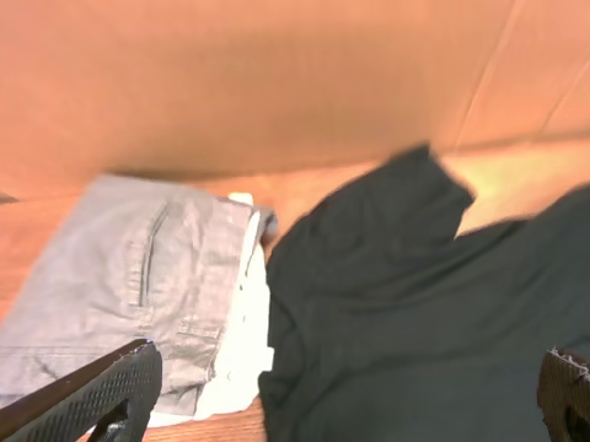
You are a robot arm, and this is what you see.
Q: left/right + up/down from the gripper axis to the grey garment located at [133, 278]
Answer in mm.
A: left: 240 / down: 175
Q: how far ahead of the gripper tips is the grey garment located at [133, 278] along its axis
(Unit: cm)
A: 29.3
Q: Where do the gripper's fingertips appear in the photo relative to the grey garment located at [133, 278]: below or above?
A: below
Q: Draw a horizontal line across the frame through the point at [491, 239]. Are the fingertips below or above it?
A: below
